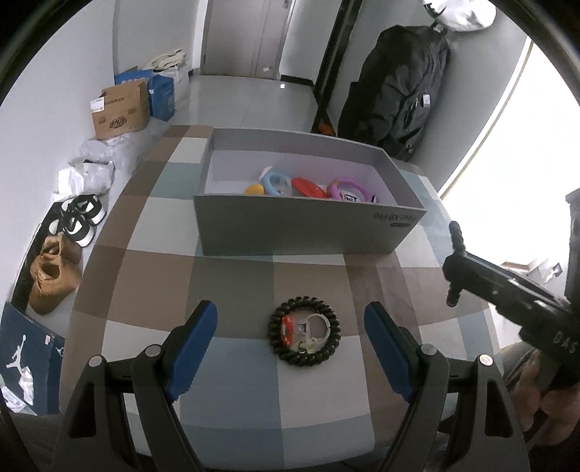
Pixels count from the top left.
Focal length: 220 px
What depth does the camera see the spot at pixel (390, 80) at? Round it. Approx. 36 cm.
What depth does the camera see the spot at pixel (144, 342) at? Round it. Approx. 12 cm.
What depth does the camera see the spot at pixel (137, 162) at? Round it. Approx. 76 cm.
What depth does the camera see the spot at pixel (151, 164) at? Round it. Approx. 22 cm.
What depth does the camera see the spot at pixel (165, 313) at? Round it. Approx. 14 cm.
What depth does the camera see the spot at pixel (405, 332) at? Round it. Approx. 8 cm.
